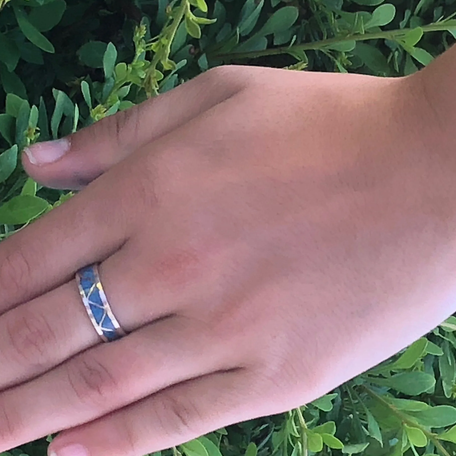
depth separation the ring at (97, 303) to the thin stem at (341, 40): 9.1 cm
distance camera to the point at (174, 361): 27.2 cm
real distance the thin stem at (341, 40) to the ring at (97, 303): 14.5 cm
estimated depth of the point at (176, 396): 28.1 cm
the point at (135, 256) depth: 26.8 cm
